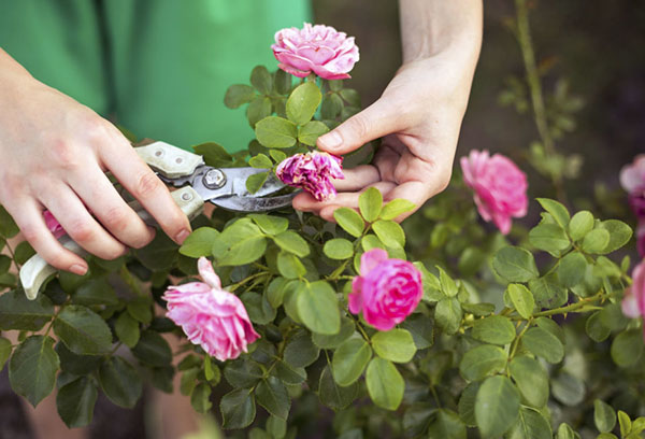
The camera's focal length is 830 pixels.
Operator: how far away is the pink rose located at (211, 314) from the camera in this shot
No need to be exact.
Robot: around 52 centimeters
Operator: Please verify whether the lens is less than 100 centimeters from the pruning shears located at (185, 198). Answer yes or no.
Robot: yes
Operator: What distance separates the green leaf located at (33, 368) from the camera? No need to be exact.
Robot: around 59 centimeters
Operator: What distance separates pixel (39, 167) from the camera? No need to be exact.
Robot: around 56 centimeters
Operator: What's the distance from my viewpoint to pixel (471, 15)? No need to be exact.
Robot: around 70 centimeters
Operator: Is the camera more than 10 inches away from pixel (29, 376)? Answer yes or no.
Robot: yes
